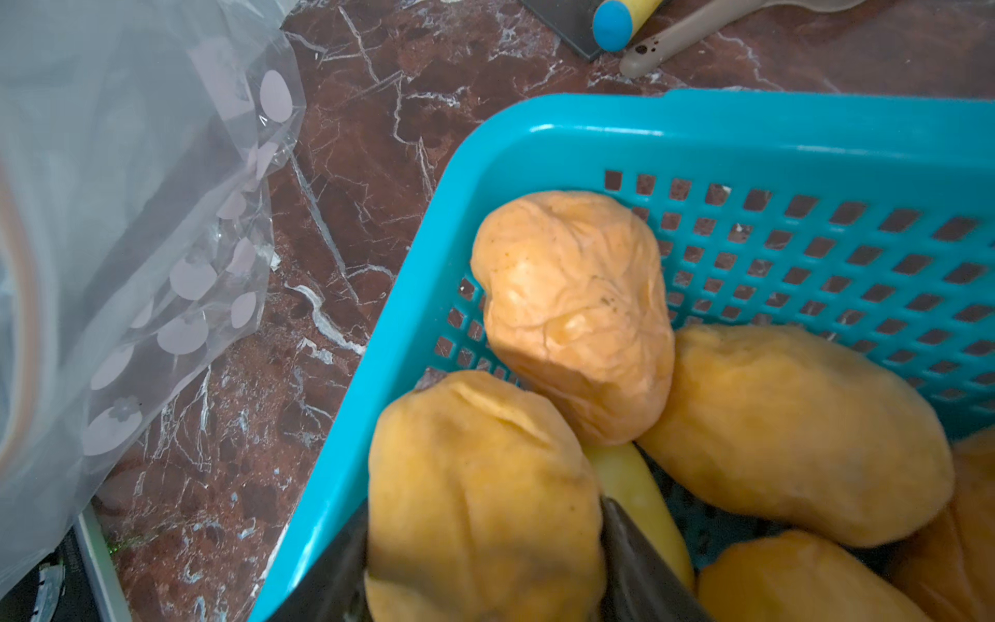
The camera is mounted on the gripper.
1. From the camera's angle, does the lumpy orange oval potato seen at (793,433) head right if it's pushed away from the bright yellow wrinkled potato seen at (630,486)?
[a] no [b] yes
b
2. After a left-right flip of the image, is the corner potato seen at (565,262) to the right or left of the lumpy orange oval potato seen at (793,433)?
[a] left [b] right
b
